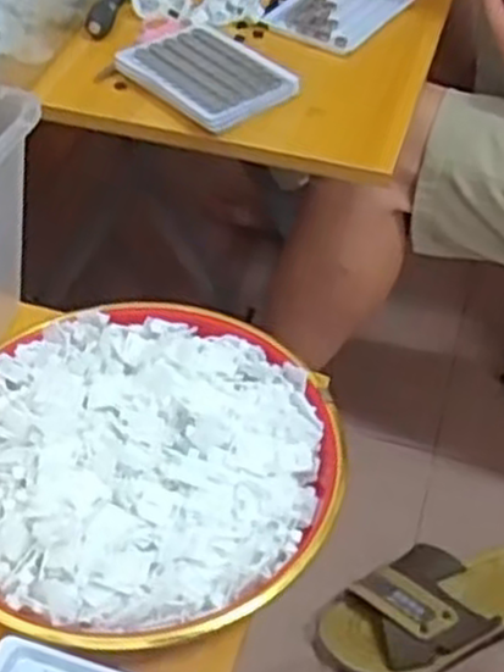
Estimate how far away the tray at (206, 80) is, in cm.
77.9
